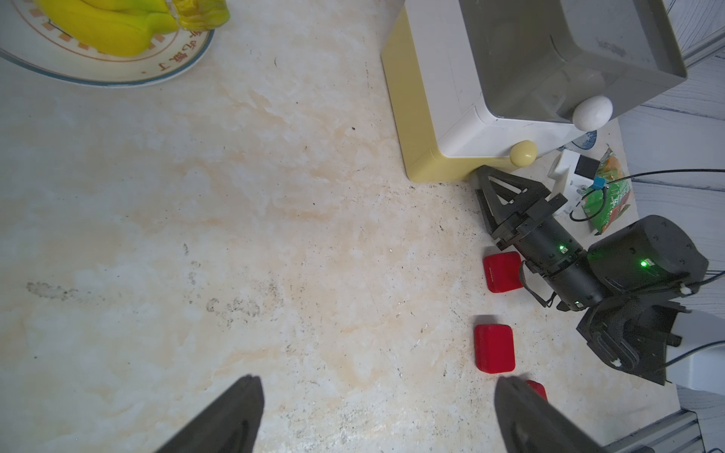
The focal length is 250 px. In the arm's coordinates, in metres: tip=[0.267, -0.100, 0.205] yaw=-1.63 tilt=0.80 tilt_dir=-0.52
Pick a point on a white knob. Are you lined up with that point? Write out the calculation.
White knob: pixel (593, 112)
Where the gripper would land, going straight down: (294, 330)
Error right in the image ≈ 0.226 m
Error up in the image ≈ 0.183 m
Image right, in the arm's axes = (cos(yaw), sin(yaw)) = (cos(-1.63), sin(-1.63)) = (-0.059, -0.998)
Image up, in the arm's axes = (-sin(yaw), cos(yaw)) = (0.998, -0.059)
Move = error right × image right + error up × image up = 0.226 × (-0.059, -0.998) + 0.183 × (0.998, -0.059) = (0.169, -0.236) m
Target = tip + move = (0.267, -0.100) + (0.169, -0.236) = (0.436, -0.336) m
Distance to move = √(0.169² + (-0.236)²) = 0.290 m
Lined up (within 0.02 m)? 0.290 ≥ 0.02, so no
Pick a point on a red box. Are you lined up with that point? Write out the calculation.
Red box: pixel (492, 335)
Where the gripper would land, going straight down: (294, 330)
Error right in the image ≈ 0.254 m
Error up in the image ≈ -0.016 m
Image right, in the arm's axes = (cos(yaw), sin(yaw)) = (cos(-1.63), sin(-1.63)) = (-0.059, -0.998)
Image up, in the arm's axes = (-sin(yaw), cos(yaw)) = (0.998, -0.059)
Move = error right × image right + error up × image up = 0.254 × (-0.059, -0.998) + (-0.016) × (0.998, -0.059) = (-0.031, -0.253) m
Target = tip + move = (0.267, -0.100) + (-0.031, -0.253) = (0.236, -0.353) m
Distance to move = √((-0.031)² + (-0.253)²) = 0.255 m
Lined up (within 0.02 m)? 0.255 ≥ 0.02, so no
